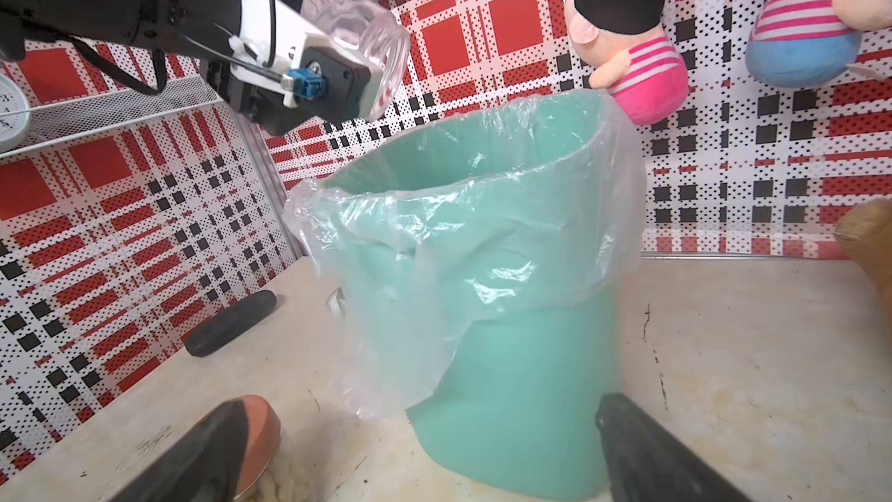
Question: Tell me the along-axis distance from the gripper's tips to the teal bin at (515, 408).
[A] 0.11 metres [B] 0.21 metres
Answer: [A]

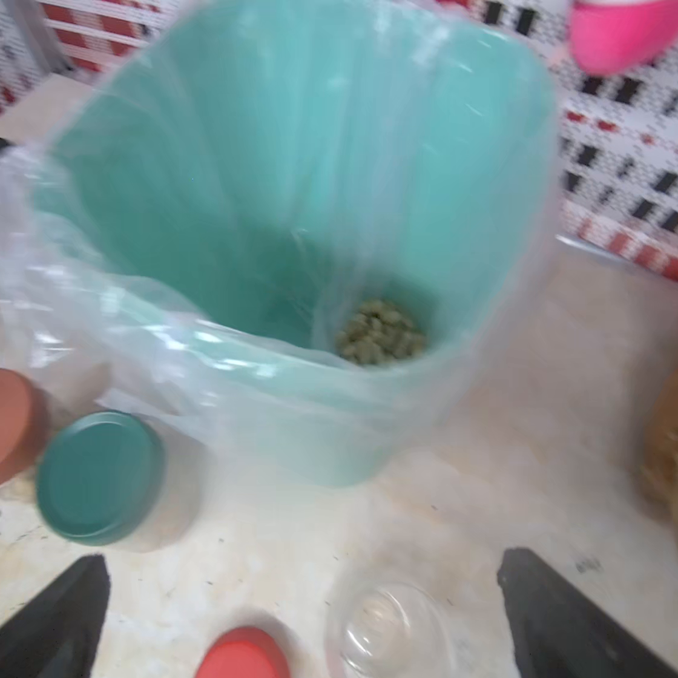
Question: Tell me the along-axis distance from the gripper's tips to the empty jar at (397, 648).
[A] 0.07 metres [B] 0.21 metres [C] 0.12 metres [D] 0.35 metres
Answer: [C]

